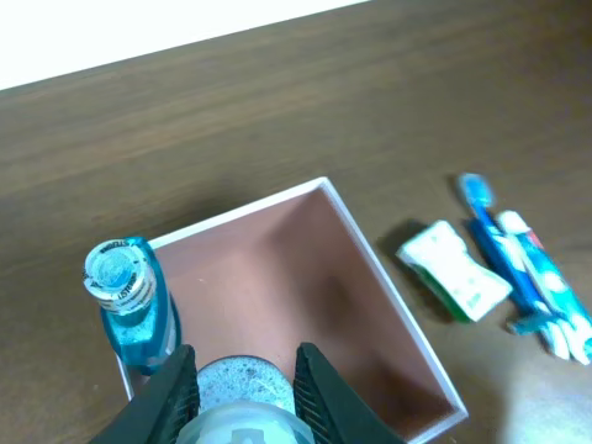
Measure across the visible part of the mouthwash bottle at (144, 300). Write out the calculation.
Physical size: about 4.0 cm
Edge pixels: (102, 319), (167, 291)
Size in the image = sqrt((167 - 102)^2 + (319 - 291)^2) = 71 px
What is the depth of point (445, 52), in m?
0.534
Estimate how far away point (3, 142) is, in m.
0.439
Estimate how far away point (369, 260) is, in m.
0.301
